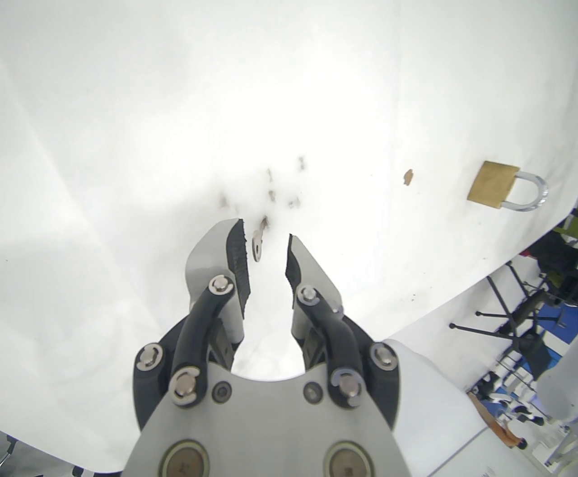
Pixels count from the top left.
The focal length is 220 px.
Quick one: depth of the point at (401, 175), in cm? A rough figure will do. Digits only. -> 18
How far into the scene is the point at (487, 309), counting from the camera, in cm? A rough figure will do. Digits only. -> 235
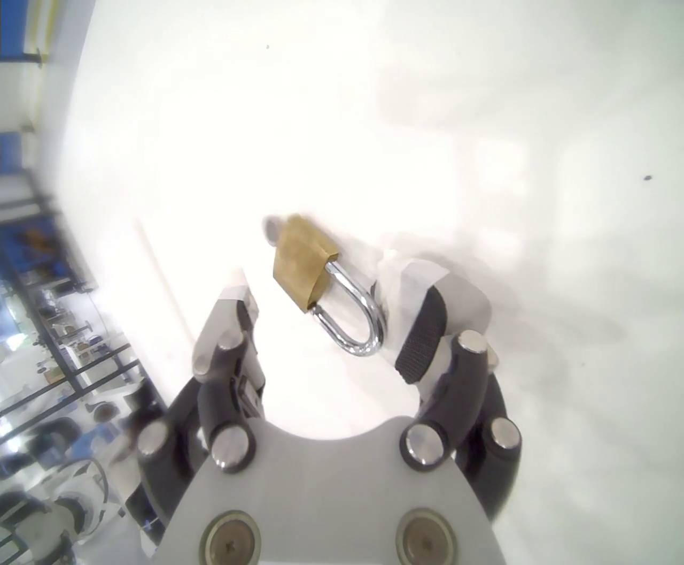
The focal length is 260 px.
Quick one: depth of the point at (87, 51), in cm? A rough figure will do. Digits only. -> 20
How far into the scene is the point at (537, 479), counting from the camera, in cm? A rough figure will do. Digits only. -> 12
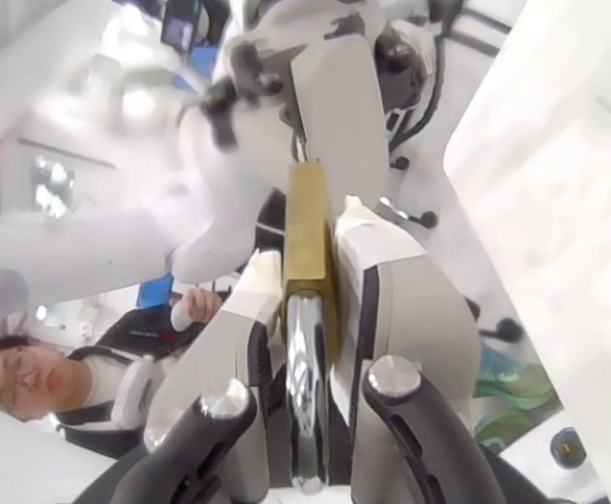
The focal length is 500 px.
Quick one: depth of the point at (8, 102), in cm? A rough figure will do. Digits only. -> 468
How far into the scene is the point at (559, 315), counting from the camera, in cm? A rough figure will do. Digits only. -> 33
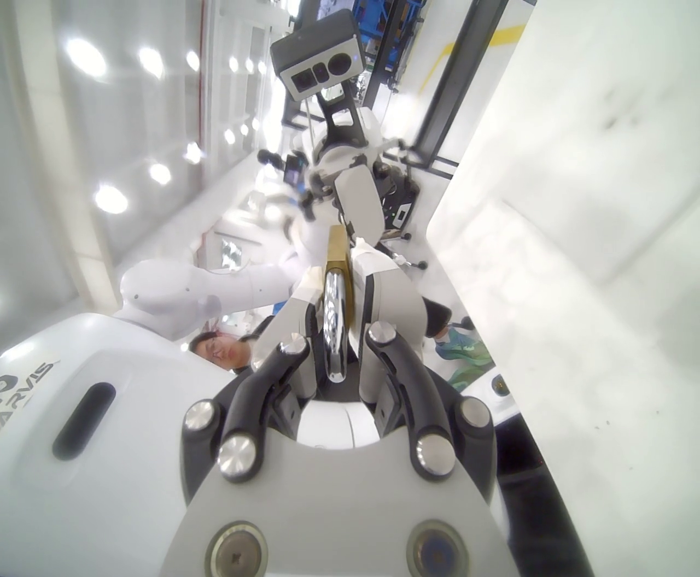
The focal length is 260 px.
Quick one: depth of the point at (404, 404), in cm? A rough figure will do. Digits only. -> 7
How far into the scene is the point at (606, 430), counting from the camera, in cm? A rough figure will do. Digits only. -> 18
